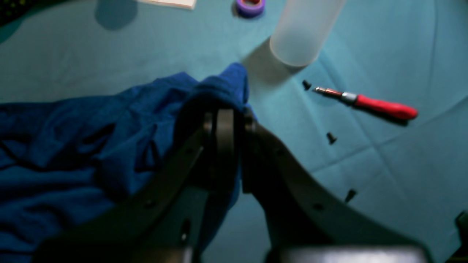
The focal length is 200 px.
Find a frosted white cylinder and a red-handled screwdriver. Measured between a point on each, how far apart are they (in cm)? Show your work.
Frosted white cylinder: pixel (303, 33), depth ~ 26.3 cm
Red-handled screwdriver: pixel (384, 108), depth ~ 28.7 cm
Offset in the image plane ~ 15.7 cm
Depth offset = 28.7 - 26.3 = 2.4 cm
Distance = sqrt(offset in the image plane**2 + depth offset**2) = sqrt(15.7**2 + 2.4**2) = 15.9 cm
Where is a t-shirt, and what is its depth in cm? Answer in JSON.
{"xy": [73, 146], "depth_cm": 22.4}
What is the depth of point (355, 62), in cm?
32.9
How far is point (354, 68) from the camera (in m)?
0.32
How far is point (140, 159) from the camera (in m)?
0.22
